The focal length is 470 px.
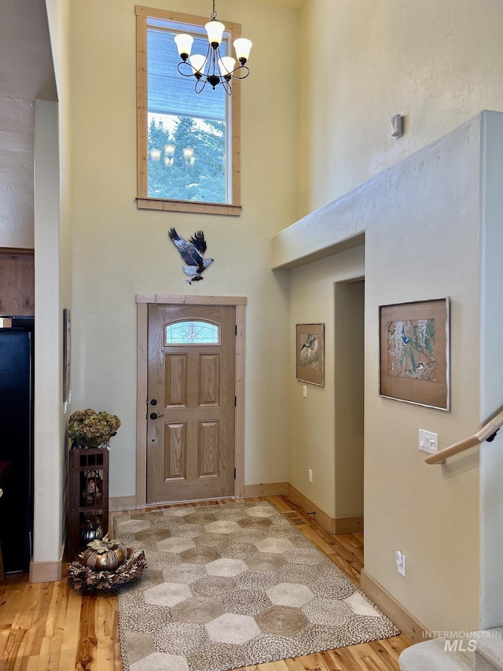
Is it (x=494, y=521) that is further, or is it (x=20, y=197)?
(x=20, y=197)

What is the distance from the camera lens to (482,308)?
2.17 meters

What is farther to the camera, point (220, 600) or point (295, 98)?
point (295, 98)

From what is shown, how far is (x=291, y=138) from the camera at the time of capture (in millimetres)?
5309

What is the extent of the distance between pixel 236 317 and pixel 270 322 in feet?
1.28

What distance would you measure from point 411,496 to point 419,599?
541 millimetres

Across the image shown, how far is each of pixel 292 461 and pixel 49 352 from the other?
289cm

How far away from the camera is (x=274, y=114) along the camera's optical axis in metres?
5.25

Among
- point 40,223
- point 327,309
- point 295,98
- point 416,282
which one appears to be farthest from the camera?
point 295,98

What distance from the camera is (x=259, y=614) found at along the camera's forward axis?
2.90 metres

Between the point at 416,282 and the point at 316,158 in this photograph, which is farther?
the point at 316,158

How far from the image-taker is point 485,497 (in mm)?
2170

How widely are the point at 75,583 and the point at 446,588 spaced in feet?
7.69

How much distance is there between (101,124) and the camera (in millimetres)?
4688

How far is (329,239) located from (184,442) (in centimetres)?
258

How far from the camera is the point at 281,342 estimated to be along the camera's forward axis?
526 centimetres

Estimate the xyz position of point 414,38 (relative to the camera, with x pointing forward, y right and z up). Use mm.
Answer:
(3141, 1082, 1967)

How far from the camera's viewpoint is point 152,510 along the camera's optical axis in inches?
186

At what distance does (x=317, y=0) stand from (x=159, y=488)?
520cm

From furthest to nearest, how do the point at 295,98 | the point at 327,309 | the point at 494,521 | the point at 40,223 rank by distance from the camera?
the point at 295,98 → the point at 327,309 → the point at 40,223 → the point at 494,521

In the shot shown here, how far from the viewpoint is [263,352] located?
17.0 ft

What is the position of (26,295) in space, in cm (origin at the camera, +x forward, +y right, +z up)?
(442, -210, 37)

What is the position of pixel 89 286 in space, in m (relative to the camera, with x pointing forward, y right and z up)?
(4.64, -1.59, 0.48)
